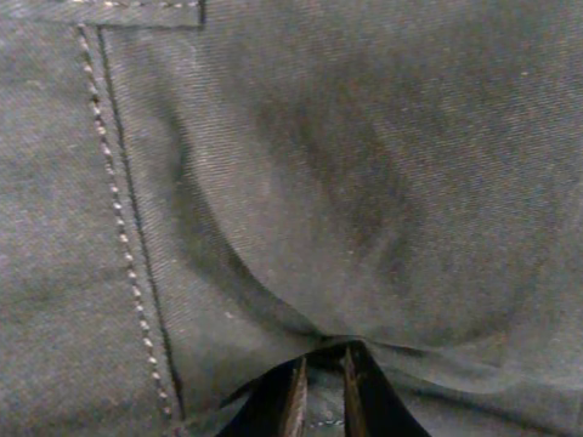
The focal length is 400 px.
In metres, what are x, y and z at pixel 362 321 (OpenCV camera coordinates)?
(0.017, 0.025, 0.095)

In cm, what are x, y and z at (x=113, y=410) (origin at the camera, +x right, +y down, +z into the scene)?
(-3.8, 4.2, 8.9)

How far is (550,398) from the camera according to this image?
12.3 centimetres

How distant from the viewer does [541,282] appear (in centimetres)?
9.7

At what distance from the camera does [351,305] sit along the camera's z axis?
0.09 metres

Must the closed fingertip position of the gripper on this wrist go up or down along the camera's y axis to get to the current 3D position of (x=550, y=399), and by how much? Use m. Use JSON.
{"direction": "down", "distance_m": 0.027}

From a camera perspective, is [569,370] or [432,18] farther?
[569,370]

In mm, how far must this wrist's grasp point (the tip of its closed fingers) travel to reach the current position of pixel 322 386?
11

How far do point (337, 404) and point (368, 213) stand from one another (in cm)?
5.3

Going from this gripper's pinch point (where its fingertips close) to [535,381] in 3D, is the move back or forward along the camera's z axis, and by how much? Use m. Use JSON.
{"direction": "forward", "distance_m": 0.021}

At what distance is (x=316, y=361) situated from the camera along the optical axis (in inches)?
3.86

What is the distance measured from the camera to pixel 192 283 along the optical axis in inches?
3.35

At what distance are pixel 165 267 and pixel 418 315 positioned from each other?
60mm

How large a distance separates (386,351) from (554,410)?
76mm

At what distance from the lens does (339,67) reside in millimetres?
76

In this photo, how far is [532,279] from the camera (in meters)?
0.10

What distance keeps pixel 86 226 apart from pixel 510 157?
0.09 m

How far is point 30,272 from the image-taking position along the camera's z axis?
7.7 centimetres

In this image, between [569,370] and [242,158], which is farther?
[569,370]

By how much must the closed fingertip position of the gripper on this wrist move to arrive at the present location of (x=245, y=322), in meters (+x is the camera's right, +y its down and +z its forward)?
(-0.018, -0.011, -0.005)

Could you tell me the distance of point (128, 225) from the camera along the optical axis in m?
0.08

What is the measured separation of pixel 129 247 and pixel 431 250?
0.213ft

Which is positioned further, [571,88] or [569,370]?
[569,370]

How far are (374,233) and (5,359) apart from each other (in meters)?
0.08

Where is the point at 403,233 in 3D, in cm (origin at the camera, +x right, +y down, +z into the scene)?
(2.6, 0.3, 8.8)
